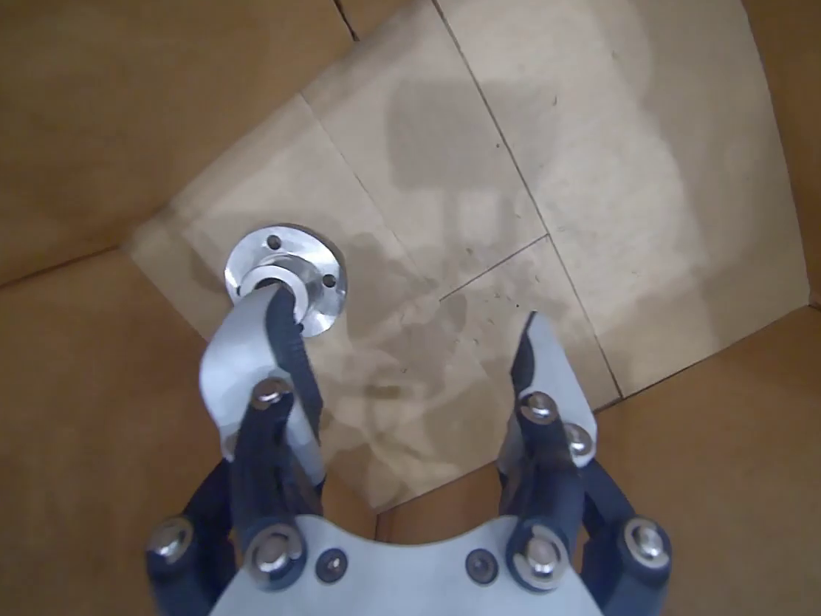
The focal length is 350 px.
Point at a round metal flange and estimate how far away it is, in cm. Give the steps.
Position in the image: (290, 255)
Edge pixels: (233, 249), (344, 300)
Size in pixels = sqrt((344 - 233)**2 + (300 - 249)**2) = 122 px
Physical size ~ 5.6 cm
Depth = focal length * physical size / size in pixels = 350 * 5.6 / 122 = 16.1 cm
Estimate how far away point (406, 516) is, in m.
0.222
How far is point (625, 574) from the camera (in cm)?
6.3
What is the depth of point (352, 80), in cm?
14.0
